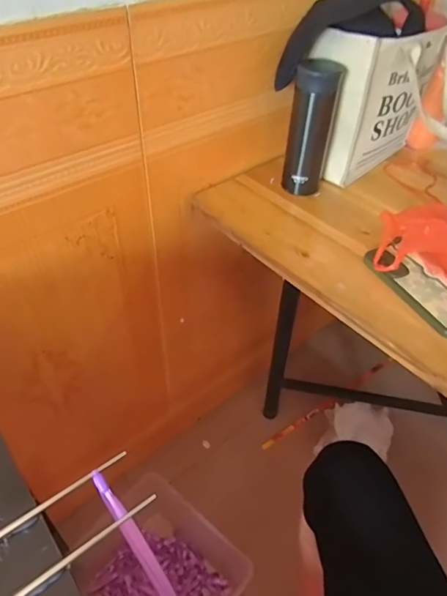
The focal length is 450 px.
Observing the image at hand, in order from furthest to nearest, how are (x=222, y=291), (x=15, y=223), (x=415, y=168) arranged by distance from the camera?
(x=222, y=291) > (x=415, y=168) > (x=15, y=223)

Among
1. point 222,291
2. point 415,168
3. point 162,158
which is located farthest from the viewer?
point 222,291

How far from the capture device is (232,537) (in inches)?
47.32

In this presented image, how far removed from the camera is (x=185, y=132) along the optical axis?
66.7 cm

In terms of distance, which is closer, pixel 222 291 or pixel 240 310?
pixel 222 291

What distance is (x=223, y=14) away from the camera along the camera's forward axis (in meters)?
0.60

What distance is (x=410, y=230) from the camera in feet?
2.00

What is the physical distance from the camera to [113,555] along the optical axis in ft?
3.34

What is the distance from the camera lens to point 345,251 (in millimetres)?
649

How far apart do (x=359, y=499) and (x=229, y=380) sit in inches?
26.78

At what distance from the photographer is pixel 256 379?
127.5 centimetres

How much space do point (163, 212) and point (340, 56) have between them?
1.146 ft

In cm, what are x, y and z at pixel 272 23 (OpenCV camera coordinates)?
(7.2, -40.7, 66.4)

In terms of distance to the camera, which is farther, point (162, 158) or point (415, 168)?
point (415, 168)

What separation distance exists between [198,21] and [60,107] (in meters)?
0.22

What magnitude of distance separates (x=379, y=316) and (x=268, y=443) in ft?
2.57

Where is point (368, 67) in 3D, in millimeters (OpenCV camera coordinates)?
(209, -331, 643)

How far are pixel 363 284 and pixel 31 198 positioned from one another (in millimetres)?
443

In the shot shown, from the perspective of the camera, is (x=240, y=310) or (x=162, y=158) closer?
(x=162, y=158)

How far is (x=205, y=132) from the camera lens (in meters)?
0.69

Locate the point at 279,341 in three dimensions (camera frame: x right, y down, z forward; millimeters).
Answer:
(135, 105, 1083)

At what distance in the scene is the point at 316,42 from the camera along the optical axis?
26.04 inches

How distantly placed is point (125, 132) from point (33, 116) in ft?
0.41
